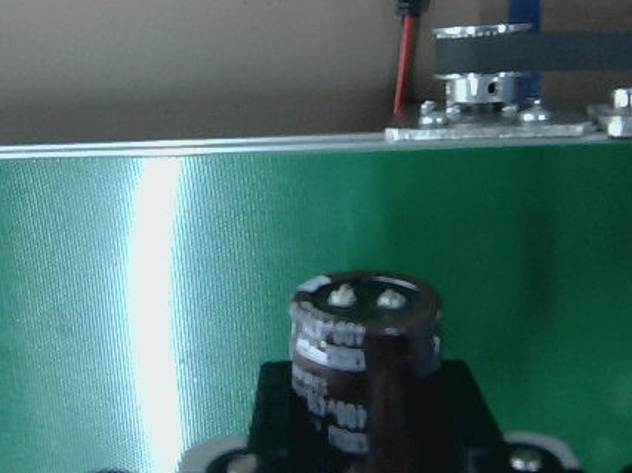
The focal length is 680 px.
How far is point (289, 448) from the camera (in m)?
0.12
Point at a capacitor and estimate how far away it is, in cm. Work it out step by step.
Location: (364, 328)
Edges: (291, 388), (430, 389)
Apparent span = √((430 - 291)² + (389 - 388)²) = 139 px
True span ≈ 2.7 cm
Depth = focal length · true span / apparent span = 680 · 2.7 / 139 = 13.2 cm
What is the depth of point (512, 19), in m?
0.23
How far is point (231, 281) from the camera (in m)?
0.19
